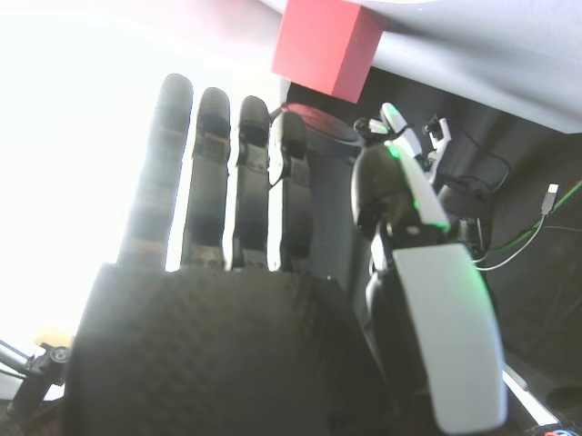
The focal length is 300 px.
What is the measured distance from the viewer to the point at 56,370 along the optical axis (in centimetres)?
29.6

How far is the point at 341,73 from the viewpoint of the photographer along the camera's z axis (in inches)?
14.51

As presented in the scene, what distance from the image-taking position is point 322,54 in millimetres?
370
